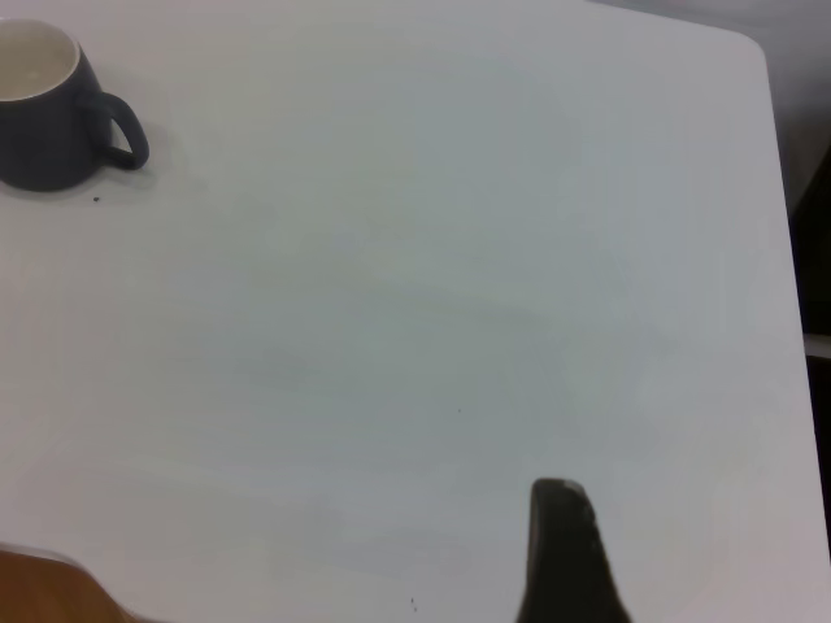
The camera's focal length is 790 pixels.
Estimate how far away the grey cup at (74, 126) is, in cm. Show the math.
True size ≈ 10.0 cm
Edge pixels: (74, 39), (74, 186)
Apparent size = 186 − 39 = 147 px
Depth = focal length × true size / apparent size = 790 × 10.0 / 147 = 53.7 cm
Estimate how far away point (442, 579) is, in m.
0.458
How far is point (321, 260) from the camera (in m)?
0.563
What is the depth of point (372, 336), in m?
0.535
